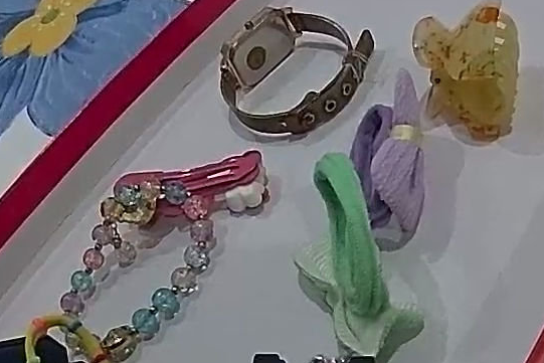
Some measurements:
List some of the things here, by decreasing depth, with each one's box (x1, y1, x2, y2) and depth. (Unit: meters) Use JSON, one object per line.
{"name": "wristwatch", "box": [220, 7, 374, 136], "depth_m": 0.256}
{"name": "pink hair clip", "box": [111, 150, 269, 224], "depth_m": 0.211}
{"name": "purple fabric hair tie", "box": [350, 71, 423, 242], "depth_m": 0.174}

